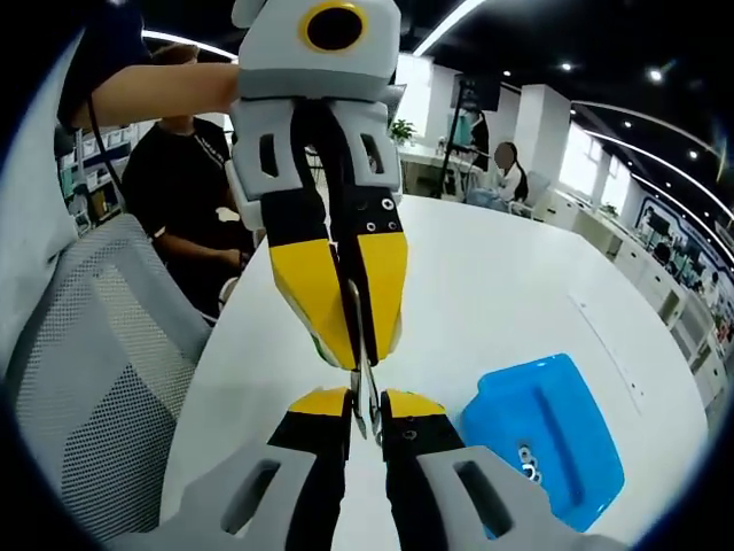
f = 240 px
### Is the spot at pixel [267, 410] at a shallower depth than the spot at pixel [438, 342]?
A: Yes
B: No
A

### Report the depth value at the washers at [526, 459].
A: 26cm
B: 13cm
B

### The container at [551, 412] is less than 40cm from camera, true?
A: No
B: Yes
B

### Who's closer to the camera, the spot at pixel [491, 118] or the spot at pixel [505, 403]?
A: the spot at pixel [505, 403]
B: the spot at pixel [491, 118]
A

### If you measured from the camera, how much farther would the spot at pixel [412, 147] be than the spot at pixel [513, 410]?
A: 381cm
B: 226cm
B

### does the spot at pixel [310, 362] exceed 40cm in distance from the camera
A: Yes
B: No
B

